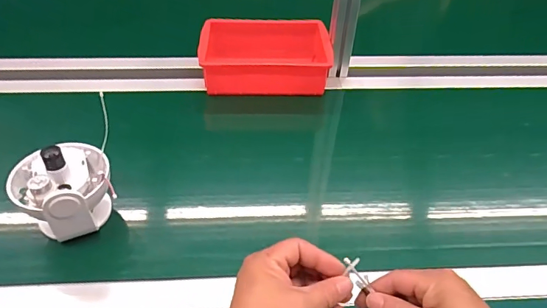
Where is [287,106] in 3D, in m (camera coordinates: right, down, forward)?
(0.030, -0.099, 0.890)

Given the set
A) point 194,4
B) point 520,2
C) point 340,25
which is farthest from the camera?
point 520,2

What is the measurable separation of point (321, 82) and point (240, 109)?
17.9 centimetres

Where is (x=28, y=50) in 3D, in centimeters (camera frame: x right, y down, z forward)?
(-77.5, -32.8, 134.8)

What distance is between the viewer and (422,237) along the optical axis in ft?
1.866

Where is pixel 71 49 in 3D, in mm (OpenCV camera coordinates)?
(-647, -337, 1367)

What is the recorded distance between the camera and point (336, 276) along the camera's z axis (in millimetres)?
373

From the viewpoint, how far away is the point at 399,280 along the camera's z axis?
372 millimetres

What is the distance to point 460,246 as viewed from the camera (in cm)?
57.3

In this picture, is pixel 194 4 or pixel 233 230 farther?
pixel 194 4

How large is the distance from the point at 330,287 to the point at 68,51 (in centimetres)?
130.8

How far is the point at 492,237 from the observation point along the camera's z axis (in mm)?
567

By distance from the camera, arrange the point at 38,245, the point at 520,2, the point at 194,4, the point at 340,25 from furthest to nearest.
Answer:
the point at 520,2 > the point at 194,4 > the point at 340,25 > the point at 38,245

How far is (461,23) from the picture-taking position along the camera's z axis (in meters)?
1.848

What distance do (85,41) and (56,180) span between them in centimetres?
98.2

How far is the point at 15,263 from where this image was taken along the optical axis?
0.550 metres

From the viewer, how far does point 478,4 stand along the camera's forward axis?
1782 millimetres

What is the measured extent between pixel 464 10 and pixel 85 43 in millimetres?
1506

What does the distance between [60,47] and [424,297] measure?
1.369 m

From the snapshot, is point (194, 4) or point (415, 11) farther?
point (415, 11)

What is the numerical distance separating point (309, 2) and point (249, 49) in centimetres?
48.2

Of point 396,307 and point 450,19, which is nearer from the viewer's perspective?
point 396,307

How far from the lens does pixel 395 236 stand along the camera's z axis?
566 millimetres
